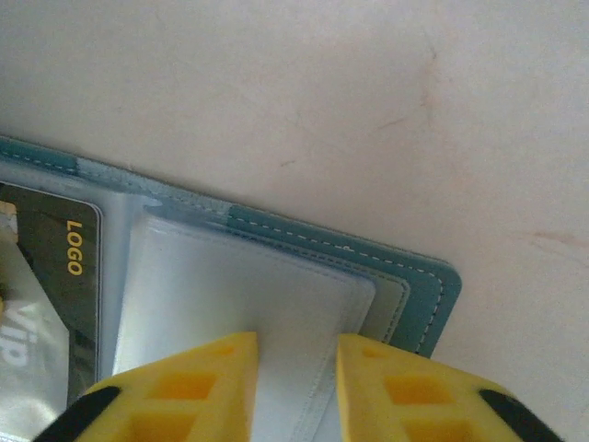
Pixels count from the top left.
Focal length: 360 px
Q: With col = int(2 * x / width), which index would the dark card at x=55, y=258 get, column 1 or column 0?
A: column 0
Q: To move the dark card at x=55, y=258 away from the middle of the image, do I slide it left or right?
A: left
